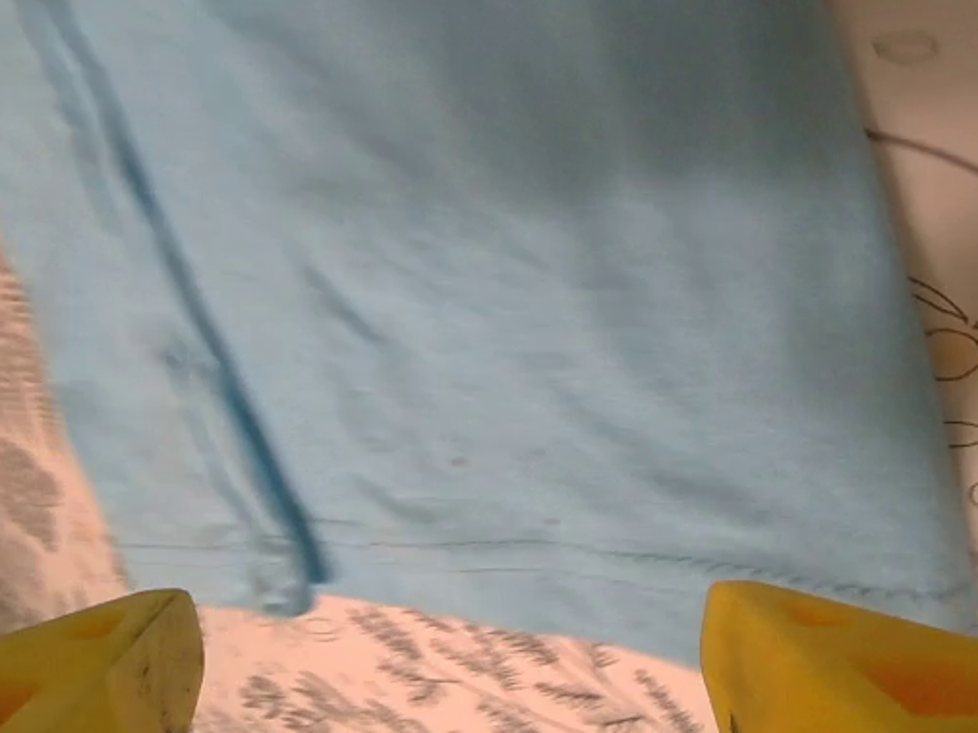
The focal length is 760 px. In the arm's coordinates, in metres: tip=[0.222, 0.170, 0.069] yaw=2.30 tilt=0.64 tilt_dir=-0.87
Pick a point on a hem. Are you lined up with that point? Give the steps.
Hem: pixel (594, 556)
Going straight down, the gripper lands at: (639, 420)
Offset right in the image ≈ -0.007 m
Offset up in the image ≈ -0.034 m
Image right, in the arm's axes = (cos(yaw), sin(yaw)) = (cos(2.30), sin(2.30)) = (-0.666, 0.746)
Image up, in the arm's axes = (-sin(yaw), cos(yaw)) = (-0.746, -0.666)
Move = offset right × image right + offset up × image up = -0.007 × (-0.666, 0.746) + (-0.034) × (-0.746, -0.666) = (0.030, 0.017) m
New position = tip + move = (0.222, 0.170) + (0.030, 0.017) = (0.252, 0.187) m
Distance to move = √(0.030² + 0.017²) = 0.034 m
Lined up (within 0.02 m)? 0.034 ≥ 0.02, so no
